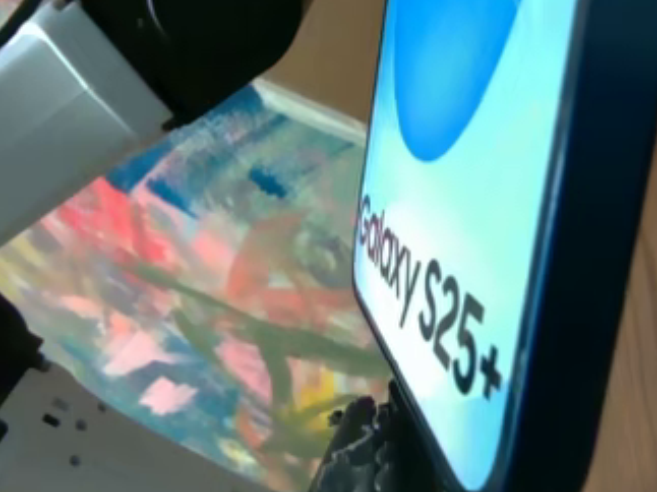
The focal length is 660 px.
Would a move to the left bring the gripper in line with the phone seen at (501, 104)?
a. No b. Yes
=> a
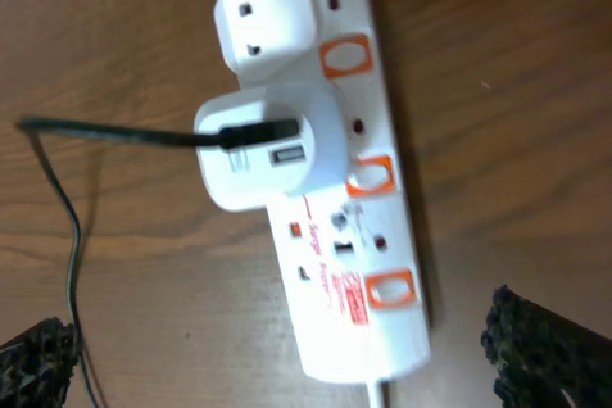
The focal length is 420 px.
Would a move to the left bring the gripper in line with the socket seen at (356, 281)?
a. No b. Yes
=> a
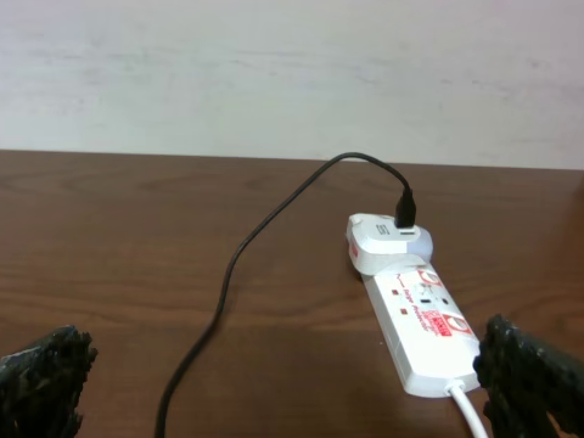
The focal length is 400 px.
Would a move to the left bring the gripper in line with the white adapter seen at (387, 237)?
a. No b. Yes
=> a
